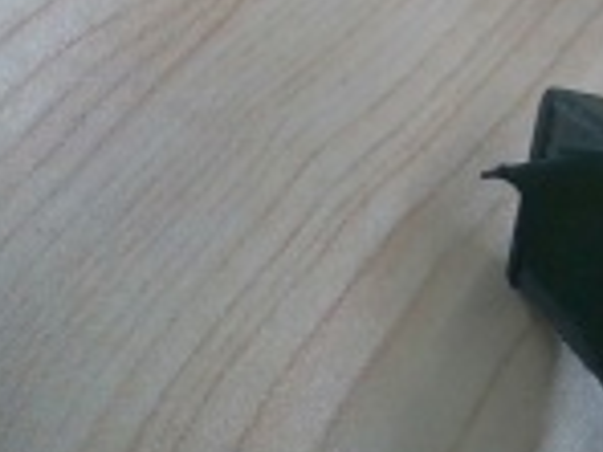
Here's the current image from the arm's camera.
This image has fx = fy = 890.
> Can you tell how far the point at 474,356 is from the camera, in centimetres? A rough figure will do. Use a full sentence.
In this image, the depth of the point at 474,356 is roughly 11 cm.
> Find the depth of the point at 258,433. (in centimetres) A rough figure will do. Use a full sentence.
The camera sees the point at 258,433 at a depth of 10 cm.
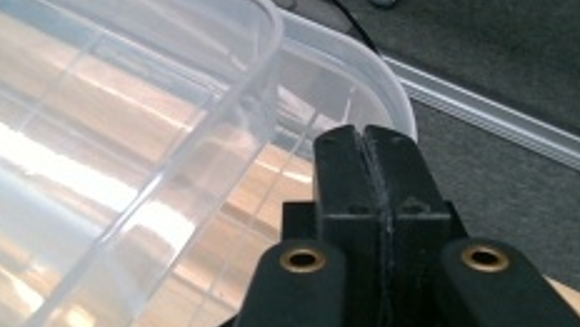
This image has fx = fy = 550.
> Can you tell how far the point at 566,280 is from the camera, in centimetres? A rough figure will do. Use a full sentence.
In this image, the depth of the point at 566,280 is roughly 95 cm.
> Find the depth of the point at 518,21. (in centimetres) A rough figure will do. Use a full sentence.
The camera sees the point at 518,21 at a depth of 126 cm.
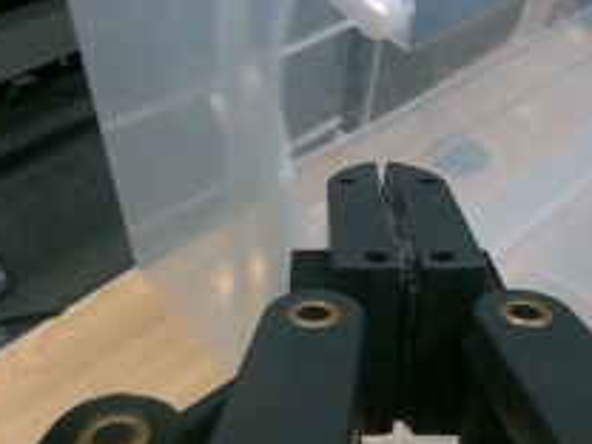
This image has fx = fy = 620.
> Can you tell how far the point at 499,374 is from the camera, in centimetres? A rough figure will do. Use a full sentence.
In this image, the depth of the point at 499,374 is roughly 7 cm.
> Find the depth of the point at 527,385. (in centimetres) A rough figure will do. Use a full sentence.
The camera sees the point at 527,385 at a depth of 6 cm.
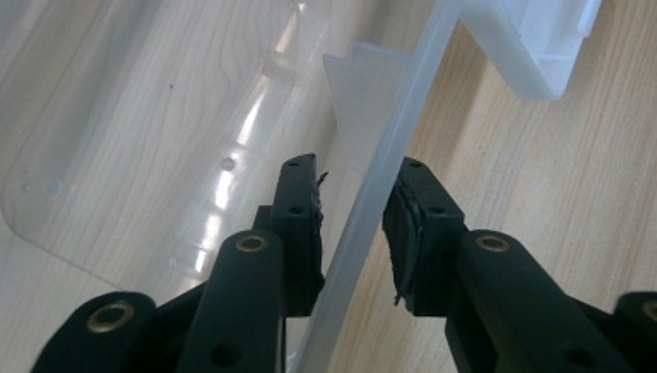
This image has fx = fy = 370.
> Can you tell how far the point at 462,346 is from the camera, in centimetres? A rough figure will do. Use a full sentence.
In this image, the depth of the point at 462,346 is roughly 7 cm.
> Find the depth of the point at 349,47. (in centimetres) A rough figure will do. Use a full sentence.
The camera sees the point at 349,47 at a depth of 18 cm.
